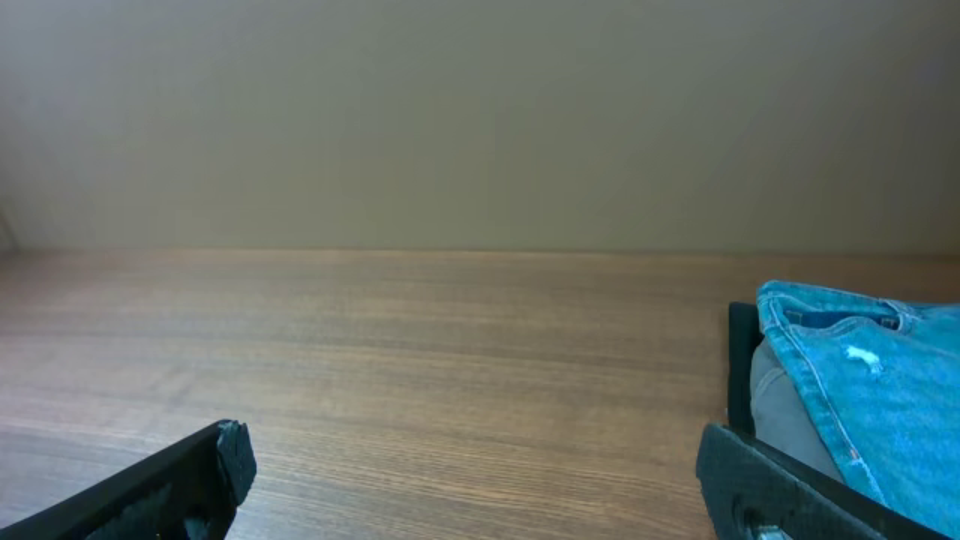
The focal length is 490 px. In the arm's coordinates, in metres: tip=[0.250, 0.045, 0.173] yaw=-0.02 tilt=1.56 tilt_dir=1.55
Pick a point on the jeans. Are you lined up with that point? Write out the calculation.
Jeans: pixel (867, 350)
Going straight down, the gripper lands: below the picture
Error right in the picture ≈ 0.259 m
Error up in the picture ≈ 0.208 m
Picture right, in the arm's axes = (cos(yaw), sin(yaw)) = (cos(-0.02), sin(-0.02)) = (1.000, -0.020)
Picture up, in the arm's axes = (-sin(yaw), cos(yaw)) = (0.020, 1.000)
Move = error right * picture right + error up * picture up = 0.259 * (1.000, -0.020) + 0.208 * (0.020, 1.000) = (0.263, 0.203) m
New position = tip + move = (0.250, 0.045) + (0.263, 0.203) = (0.513, 0.248) m
Length of the move = sqrt(0.263^2 + 0.203^2) = 0.332 m
Lined up (within 0.02 m)? 0.332 >= 0.02, so no
